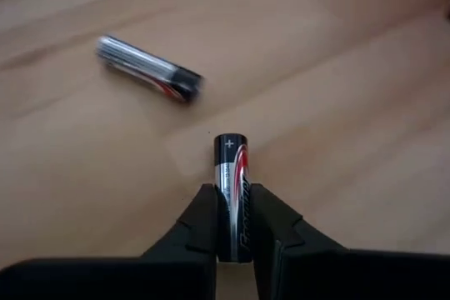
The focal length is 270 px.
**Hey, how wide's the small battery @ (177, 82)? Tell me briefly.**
Measured across, the small battery @ (177, 82) comes to 1.1cm.

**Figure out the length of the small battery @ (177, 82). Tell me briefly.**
From one end to the other, the small battery @ (177, 82) is roughly 4.8cm.

